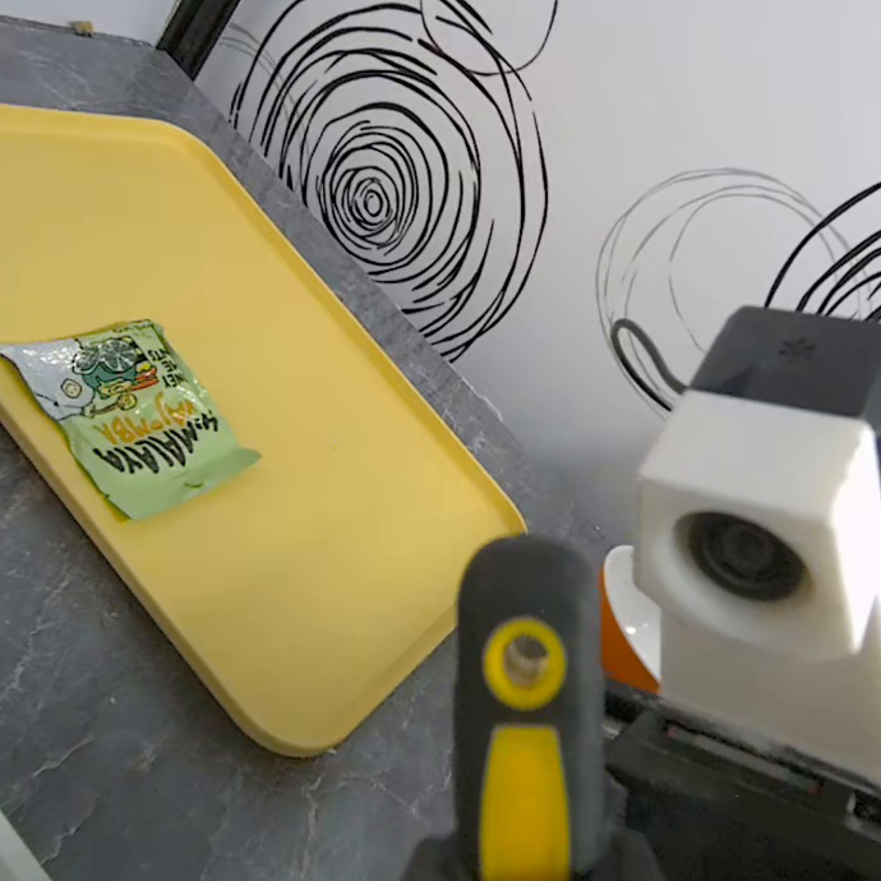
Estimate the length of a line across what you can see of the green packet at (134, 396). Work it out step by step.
Real size ≈ 7.0 cm
Opposite edges: (70, 446), (182, 360)
Size in the image = √((182 − 70)² + (446 − 360)²) = 141 px
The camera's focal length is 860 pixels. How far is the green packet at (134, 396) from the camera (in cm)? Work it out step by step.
Depth = focal length × real size ÷ size in the image = 860 × 7.0 ÷ 141 = 42.7 cm
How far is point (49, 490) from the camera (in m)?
0.36
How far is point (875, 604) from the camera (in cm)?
13.1
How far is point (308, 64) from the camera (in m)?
0.76
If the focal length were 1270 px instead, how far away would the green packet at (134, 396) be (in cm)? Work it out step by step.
Depth = focal length × real size ÷ size in the image = 1270 × 7.0 ÷ 141 = 63.0 cm
